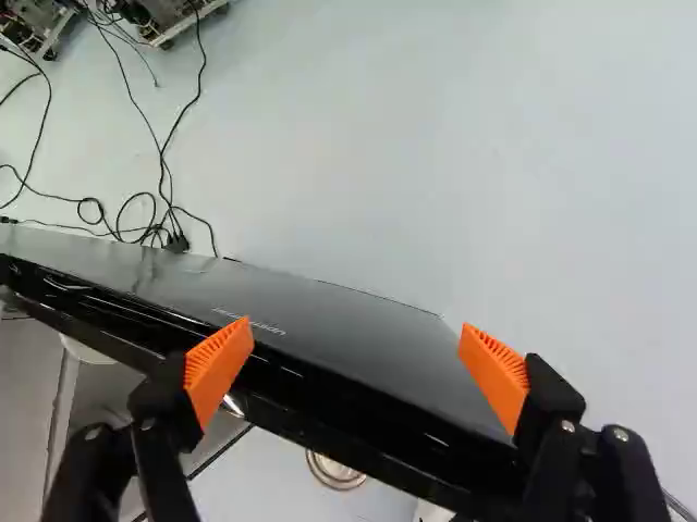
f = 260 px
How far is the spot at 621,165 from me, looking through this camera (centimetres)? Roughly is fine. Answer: 79 centimetres.
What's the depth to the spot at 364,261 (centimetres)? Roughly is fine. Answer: 94 centimetres.
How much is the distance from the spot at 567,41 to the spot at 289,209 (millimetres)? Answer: 1127 millimetres.
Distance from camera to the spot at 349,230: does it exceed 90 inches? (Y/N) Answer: N.
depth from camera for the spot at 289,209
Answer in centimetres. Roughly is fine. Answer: 102 centimetres.
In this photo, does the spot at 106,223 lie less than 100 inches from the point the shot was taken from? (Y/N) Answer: Y.
